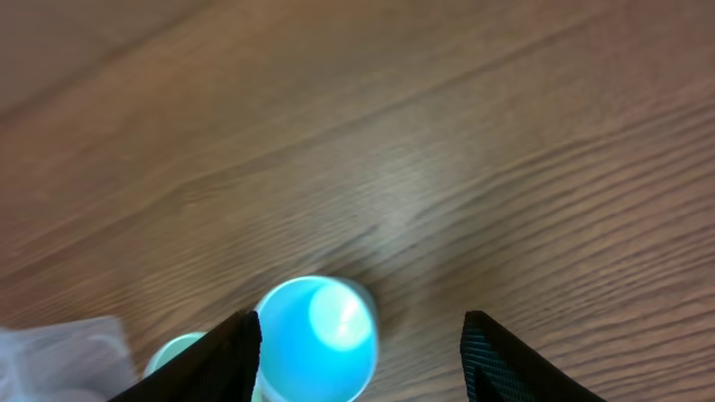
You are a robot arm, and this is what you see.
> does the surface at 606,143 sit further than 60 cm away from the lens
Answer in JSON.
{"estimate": false}
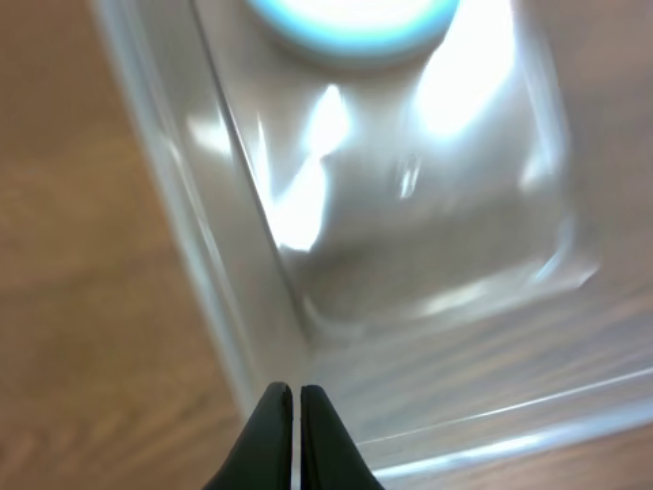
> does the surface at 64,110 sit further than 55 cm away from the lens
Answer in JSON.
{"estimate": false}
